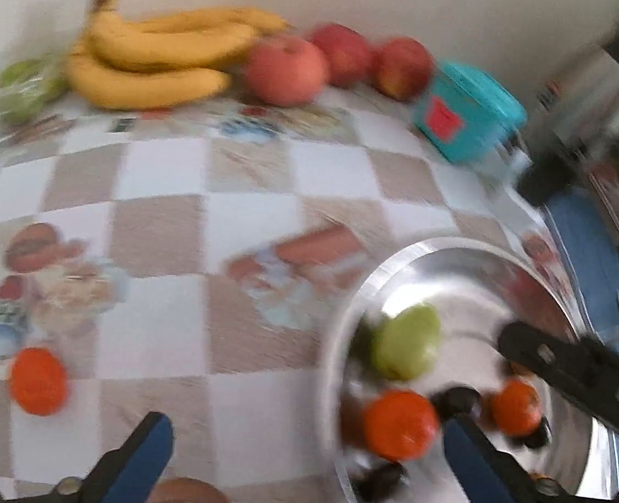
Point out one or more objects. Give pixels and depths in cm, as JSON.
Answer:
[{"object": "loose orange", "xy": [38, 381], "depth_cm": 12.3}, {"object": "checked tablecloth", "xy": [167, 237], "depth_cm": 20.9}]

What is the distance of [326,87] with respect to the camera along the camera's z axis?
0.347 meters

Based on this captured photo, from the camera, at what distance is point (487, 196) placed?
0.316 meters

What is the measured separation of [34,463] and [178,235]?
17.4 centimetres

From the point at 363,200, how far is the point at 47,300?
0.786 feet

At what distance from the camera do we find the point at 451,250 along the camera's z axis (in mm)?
220

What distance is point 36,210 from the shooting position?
0.650 feet

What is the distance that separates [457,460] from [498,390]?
154 mm

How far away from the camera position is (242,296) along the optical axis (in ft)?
0.657

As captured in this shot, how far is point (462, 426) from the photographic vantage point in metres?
0.089

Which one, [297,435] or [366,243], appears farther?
[366,243]

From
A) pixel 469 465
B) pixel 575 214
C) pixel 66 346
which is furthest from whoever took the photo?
pixel 575 214

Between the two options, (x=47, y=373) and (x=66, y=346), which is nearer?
(x=47, y=373)

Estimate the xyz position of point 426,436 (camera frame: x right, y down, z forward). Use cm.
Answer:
(6.2, 9.3, 14.8)

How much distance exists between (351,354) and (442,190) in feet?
0.643

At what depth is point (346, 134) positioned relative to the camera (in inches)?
11.89

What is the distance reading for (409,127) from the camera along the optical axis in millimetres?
341

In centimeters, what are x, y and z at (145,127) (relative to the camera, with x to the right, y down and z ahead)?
(-14.0, -11.5, 25.8)
